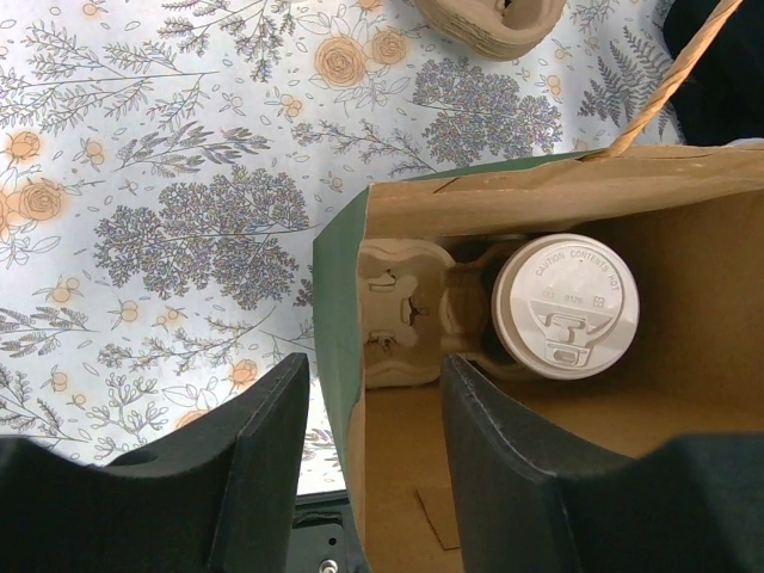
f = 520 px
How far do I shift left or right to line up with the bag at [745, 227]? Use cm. Right 18.5 centimeters.
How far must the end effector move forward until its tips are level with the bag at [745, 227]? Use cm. Approx. 10.9 centimeters.
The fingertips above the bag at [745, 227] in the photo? No.
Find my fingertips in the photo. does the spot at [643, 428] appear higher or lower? Lower.
